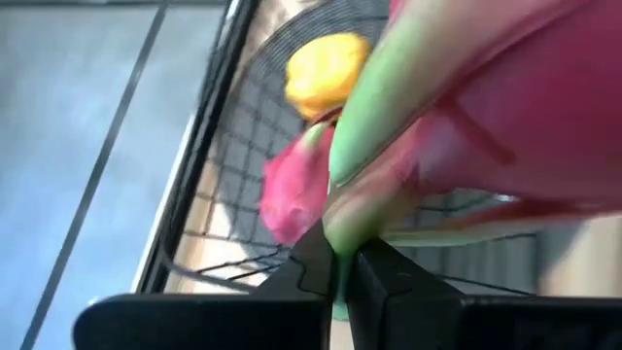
- camera distance difference the spot at column 456, row 210 vs the spot at column 376, row 250: 0.193 m.
- the spot at column 517, row 274 or the spot at column 80, row 201 in front: The spot at column 517, row 274.
- estimated 3D distance, the spot at column 448, row 205 to the spot at column 103, row 180: 1.861 m.
- range to the spot at column 195, row 232: 0.350 m.
